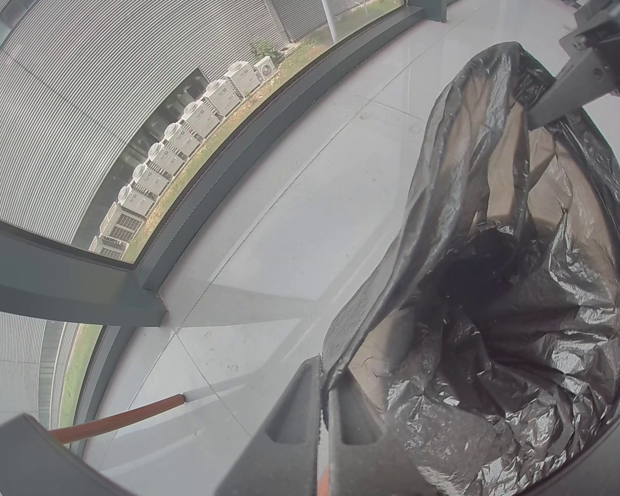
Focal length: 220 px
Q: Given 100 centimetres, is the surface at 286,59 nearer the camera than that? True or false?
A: true
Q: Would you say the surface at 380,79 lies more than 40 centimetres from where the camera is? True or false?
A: true
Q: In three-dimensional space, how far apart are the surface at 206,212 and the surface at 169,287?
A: about 22.6 centimetres
